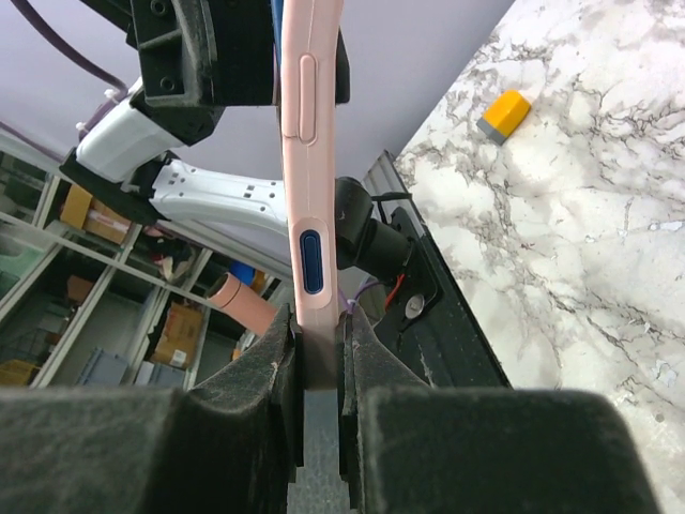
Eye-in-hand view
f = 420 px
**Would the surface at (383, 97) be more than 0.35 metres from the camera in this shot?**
yes

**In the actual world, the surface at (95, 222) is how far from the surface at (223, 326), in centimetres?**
96.5

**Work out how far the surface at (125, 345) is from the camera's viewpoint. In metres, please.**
2.376

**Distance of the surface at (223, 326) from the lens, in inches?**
106.3

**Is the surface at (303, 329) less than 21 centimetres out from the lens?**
yes

